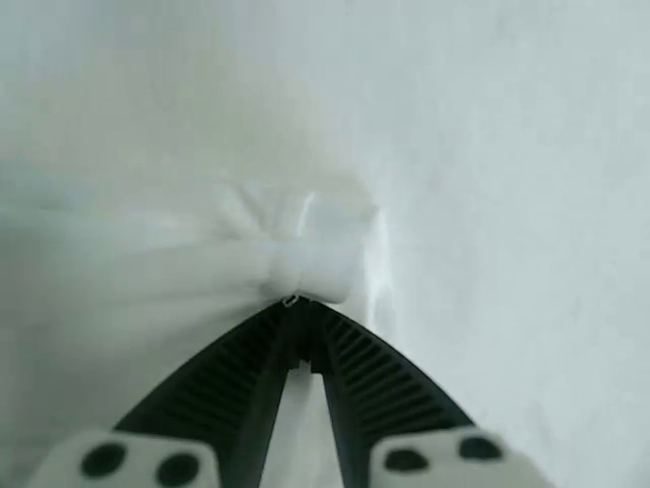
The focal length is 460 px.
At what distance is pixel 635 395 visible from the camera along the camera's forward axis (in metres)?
0.127

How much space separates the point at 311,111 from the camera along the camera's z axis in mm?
117

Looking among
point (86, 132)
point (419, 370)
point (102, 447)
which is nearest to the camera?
point (102, 447)

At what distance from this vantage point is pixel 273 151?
0.391 ft

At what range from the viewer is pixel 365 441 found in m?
0.082

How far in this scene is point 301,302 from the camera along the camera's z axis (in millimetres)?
122

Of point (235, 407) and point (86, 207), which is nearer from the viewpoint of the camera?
point (235, 407)

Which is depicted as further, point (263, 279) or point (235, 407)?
point (263, 279)

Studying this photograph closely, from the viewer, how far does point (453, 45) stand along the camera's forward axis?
0.374 feet

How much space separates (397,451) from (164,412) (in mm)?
45

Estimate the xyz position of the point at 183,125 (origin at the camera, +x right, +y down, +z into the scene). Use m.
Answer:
(-0.039, -0.031, 0.119)

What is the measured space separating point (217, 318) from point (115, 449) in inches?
2.13

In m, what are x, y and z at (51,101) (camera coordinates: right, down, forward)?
(-0.073, -0.037, 0.119)

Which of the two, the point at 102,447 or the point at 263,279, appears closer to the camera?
the point at 102,447

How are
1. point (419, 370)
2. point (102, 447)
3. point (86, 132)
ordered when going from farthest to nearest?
point (86, 132) > point (419, 370) > point (102, 447)

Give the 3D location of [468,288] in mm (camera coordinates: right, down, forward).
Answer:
(36, 12, 123)

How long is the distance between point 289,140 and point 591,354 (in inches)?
3.92

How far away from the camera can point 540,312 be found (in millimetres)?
124

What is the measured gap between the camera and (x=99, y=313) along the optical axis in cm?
12.7

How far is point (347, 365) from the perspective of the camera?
10.0cm

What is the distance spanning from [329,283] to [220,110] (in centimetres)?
5.3

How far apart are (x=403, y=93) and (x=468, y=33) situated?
0.069 ft

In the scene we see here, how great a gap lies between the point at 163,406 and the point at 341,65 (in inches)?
3.46
